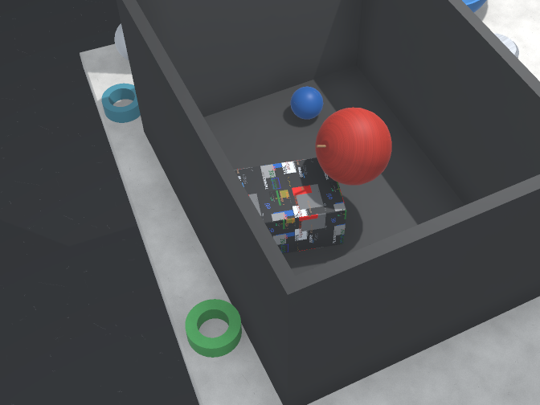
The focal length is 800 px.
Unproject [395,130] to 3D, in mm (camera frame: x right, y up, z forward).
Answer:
(153, 88, 966)

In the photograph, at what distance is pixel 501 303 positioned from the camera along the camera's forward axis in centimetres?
79.1

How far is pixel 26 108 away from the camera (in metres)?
2.178

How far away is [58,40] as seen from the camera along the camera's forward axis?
7.682ft

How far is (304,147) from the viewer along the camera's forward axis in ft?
3.122

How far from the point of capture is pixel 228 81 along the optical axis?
95.7cm

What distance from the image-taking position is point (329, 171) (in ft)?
2.660

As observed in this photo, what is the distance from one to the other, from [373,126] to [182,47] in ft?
0.791

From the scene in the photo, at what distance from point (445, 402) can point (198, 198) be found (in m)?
0.309

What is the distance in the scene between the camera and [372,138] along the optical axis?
787mm

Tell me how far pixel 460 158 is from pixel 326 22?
237 millimetres

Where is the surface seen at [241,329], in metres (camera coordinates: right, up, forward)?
(-0.029, -0.127, 0.800)

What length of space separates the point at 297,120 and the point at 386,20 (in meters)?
0.162

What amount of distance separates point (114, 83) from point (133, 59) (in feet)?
0.612

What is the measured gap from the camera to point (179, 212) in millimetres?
900

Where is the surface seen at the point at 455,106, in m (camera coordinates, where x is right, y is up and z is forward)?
(0.196, 0.102, 0.837)

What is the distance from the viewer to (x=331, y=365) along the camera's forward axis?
713mm

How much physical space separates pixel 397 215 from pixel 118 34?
423 mm
